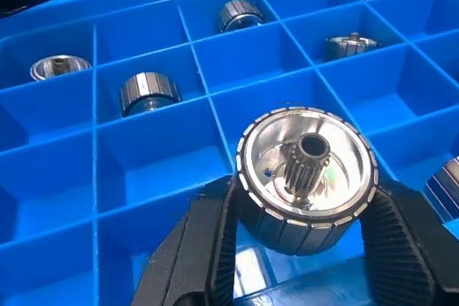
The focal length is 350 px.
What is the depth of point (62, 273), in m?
0.141
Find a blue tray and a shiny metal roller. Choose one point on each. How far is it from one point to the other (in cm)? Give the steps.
Blue tray: at (50, 242), depth ≈ 12.6 cm
Shiny metal roller: at (308, 168), depth ≈ 8.1 cm
Offset across the image ≈ 9.2 cm
Depth offset = 12.6 - 8.1 = 4.5 cm
Straight-line distance = sqrt(offset across the image^2 + depth offset^2) = sqrt(9.2^2 + 4.5^2) = 10.2 cm
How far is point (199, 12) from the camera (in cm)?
22.3
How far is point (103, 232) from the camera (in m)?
0.127
